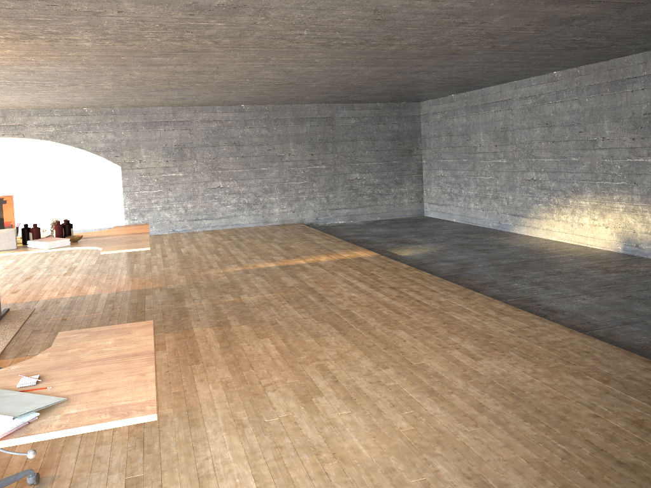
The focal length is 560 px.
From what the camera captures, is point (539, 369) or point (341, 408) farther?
point (539, 369)

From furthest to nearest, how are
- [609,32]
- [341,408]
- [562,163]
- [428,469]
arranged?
[562,163] → [609,32] → [341,408] → [428,469]

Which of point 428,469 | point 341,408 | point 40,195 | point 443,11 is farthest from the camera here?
point 40,195

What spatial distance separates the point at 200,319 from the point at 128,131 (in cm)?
684

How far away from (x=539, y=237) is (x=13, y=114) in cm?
951

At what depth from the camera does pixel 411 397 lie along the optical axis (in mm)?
3341

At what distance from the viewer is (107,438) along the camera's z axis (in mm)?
3038

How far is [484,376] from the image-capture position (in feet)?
11.8

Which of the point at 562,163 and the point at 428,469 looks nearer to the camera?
the point at 428,469

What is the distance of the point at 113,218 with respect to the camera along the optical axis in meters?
11.2

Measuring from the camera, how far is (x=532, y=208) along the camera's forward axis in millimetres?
9258

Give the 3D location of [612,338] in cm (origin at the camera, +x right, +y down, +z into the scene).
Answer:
(219, 72, 438)

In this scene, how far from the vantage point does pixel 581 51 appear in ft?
21.4

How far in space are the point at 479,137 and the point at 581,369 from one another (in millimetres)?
7501

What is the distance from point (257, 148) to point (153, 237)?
2.74 metres

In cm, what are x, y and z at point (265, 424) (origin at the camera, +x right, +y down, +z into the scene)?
(-32, 96, 311)

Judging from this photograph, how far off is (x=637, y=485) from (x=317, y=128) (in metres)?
10.2

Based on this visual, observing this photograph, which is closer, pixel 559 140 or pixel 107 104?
pixel 559 140

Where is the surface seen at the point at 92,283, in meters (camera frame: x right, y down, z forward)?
(-2.82, 0.47, 6.88)

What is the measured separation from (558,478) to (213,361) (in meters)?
2.38

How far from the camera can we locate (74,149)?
35.4 ft

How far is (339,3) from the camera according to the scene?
3934 mm

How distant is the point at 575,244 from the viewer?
8409 millimetres
